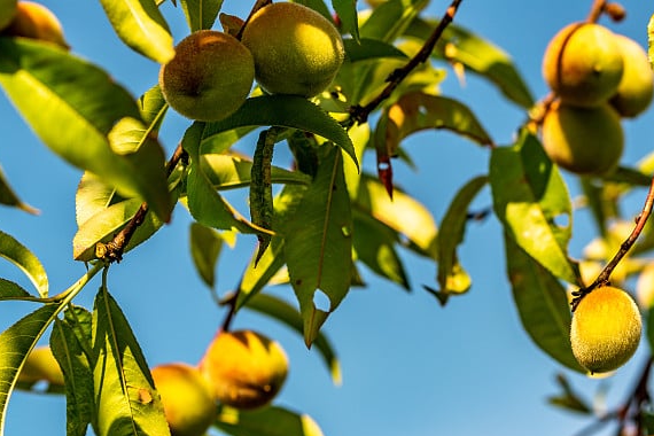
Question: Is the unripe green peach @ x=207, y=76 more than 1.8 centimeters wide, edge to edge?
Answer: Yes.

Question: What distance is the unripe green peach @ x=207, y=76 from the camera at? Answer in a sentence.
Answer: The z-distance from the camera to the unripe green peach @ x=207, y=76 is 70.7 centimeters.

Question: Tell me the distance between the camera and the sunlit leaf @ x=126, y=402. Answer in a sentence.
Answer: The photo places the sunlit leaf @ x=126, y=402 at a depth of 79.1 centimeters.

